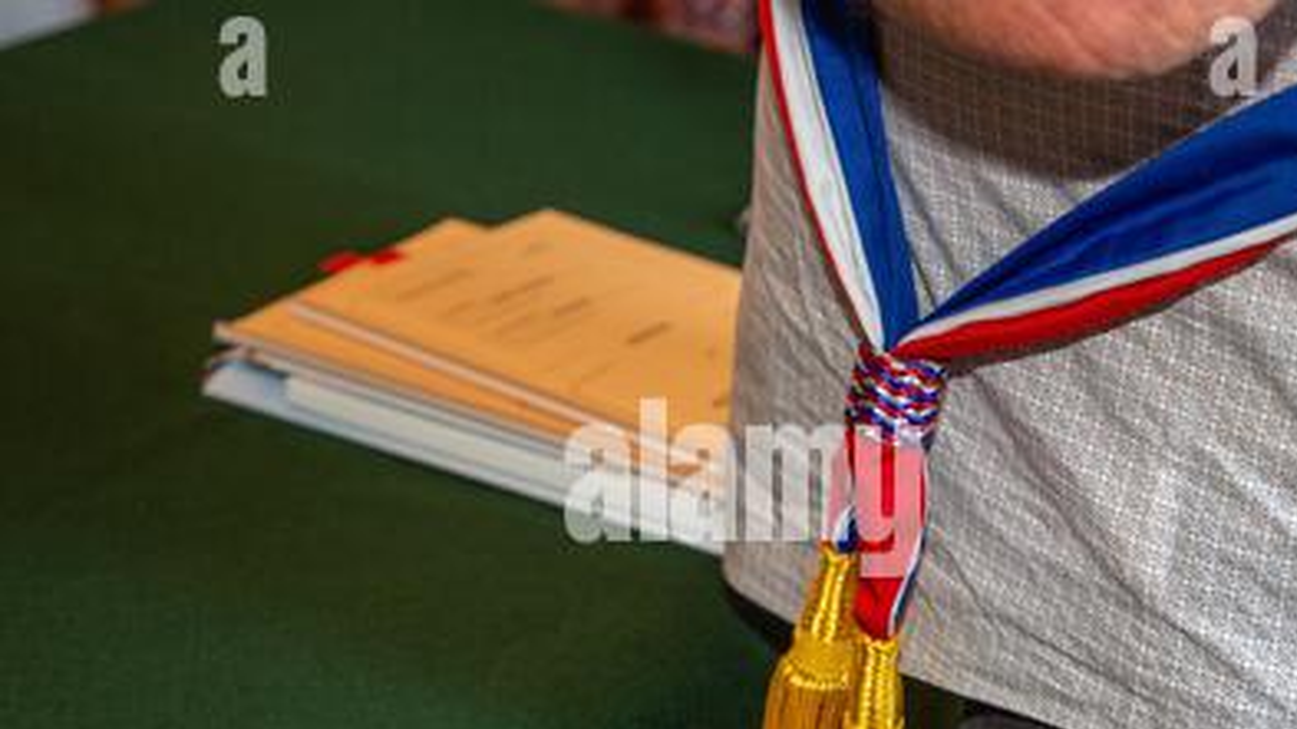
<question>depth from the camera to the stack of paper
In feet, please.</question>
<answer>approximately 5.4 ft</answer>
